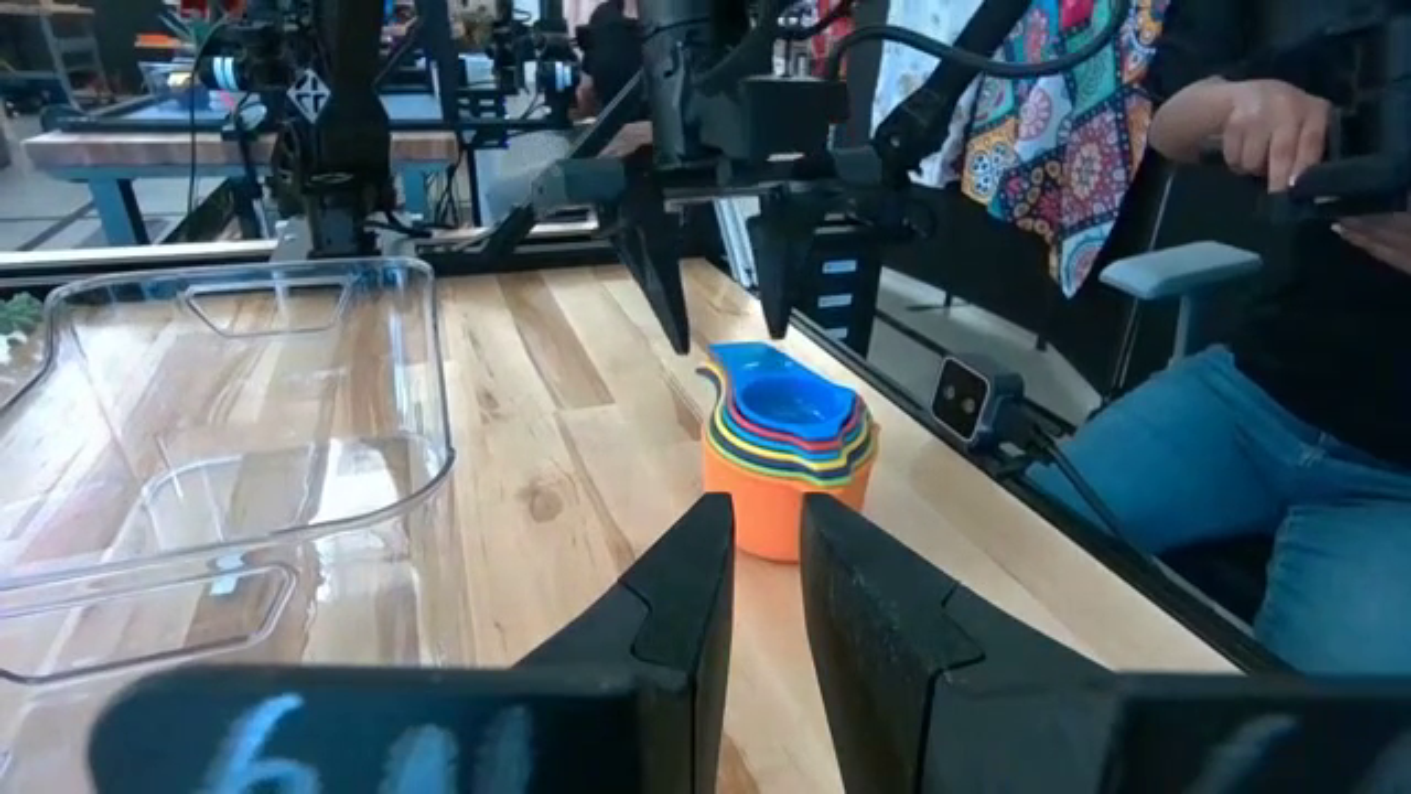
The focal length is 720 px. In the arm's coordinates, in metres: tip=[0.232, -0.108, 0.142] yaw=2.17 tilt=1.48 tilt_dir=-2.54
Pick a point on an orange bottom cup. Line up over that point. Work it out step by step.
Orange bottom cup: at (766, 497)
Going straight down, the gripper lands: below the picture
Error right in the picture ≈ 0.017 m
Error up in the picture ≈ 0.182 m
Picture right, in the arm's axes = (cos(yaw), sin(yaw)) = (cos(2.17), sin(2.17)) = (-0.564, 0.826)
Picture up, in the arm's axes = (-sin(yaw), cos(yaw)) = (-0.826, -0.564)
Move = error right × picture right + error up × picture up = 0.017 × (-0.564, 0.826) + 0.182 × (-0.826, -0.564) = (-0.160, -0.089) m
New position = tip + move = (0.232, -0.108) + (-0.160, -0.089) = (0.072, -0.197) m
Length of the move = √((-0.160)² + (-0.089)²) = 0.183 m
Lined up already (within 0.02 m)? 0.183 ≥ 0.02, so no
